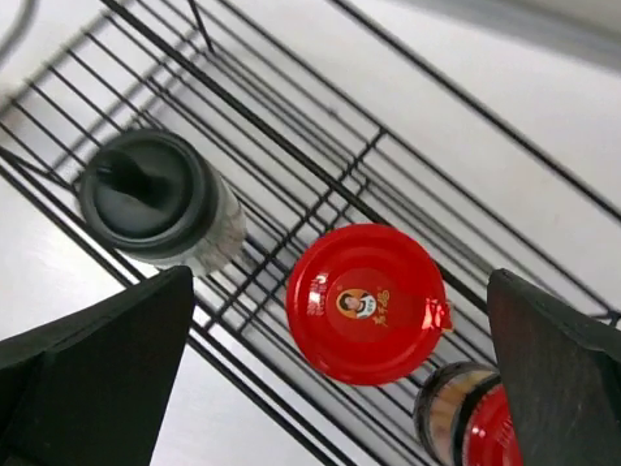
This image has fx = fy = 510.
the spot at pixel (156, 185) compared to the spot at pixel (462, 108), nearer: the spot at pixel (156, 185)
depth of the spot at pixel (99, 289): 491 mm
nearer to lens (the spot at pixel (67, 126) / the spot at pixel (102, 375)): the spot at pixel (102, 375)
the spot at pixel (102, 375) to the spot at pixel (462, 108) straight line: 477 mm
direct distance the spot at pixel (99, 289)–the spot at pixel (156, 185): 286 mm
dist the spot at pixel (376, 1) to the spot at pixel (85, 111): 321 mm
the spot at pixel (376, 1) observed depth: 535 mm
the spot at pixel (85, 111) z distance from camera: 523 mm
